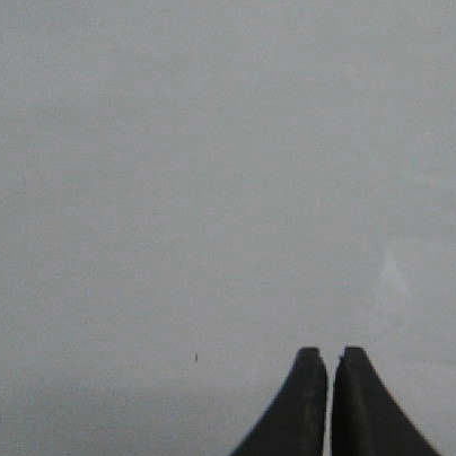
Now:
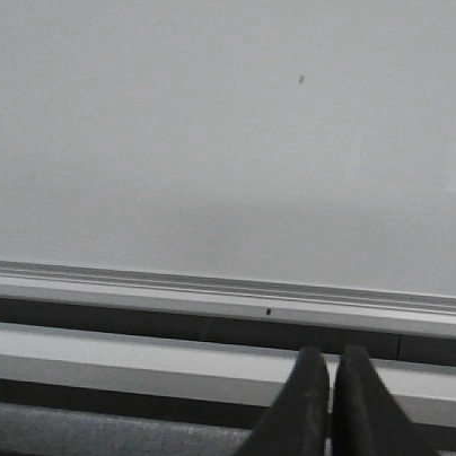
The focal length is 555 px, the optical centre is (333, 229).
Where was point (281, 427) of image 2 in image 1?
on the gripper
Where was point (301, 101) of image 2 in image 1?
[195, 373]
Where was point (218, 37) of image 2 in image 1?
[124, 319]
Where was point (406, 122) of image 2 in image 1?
hidden
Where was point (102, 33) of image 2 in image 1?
[15, 312]
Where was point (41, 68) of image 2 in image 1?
out of view
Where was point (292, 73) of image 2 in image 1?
[188, 350]
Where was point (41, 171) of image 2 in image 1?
out of view
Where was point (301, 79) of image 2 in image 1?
[196, 355]
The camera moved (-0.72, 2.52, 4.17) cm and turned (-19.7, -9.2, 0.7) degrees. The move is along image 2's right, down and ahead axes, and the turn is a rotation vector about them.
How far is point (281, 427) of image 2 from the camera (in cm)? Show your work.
Same point in image 1: it moves with the camera, so can't triangulate
Depth ~ 8.0 cm
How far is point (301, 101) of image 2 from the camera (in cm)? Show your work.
Same point in image 1: (195, 373)
Lens distortion: small
With the camera's turn undone = (195, 373) rotated by (19.7, 9.2, -0.7) degrees = (291, 178)
Shift in y = 178 - 101 = 77 px
Pixels from centre = 178 - 229 = -51 px
Depth = (focal length * move down - pixels from centre * move ahead) / shift = (555 * 2.52 - (-51) * 4.17) / 77 = (1398.6 - (-212.67)) / 77 = 1611.27 / 77 = 20.9 cm
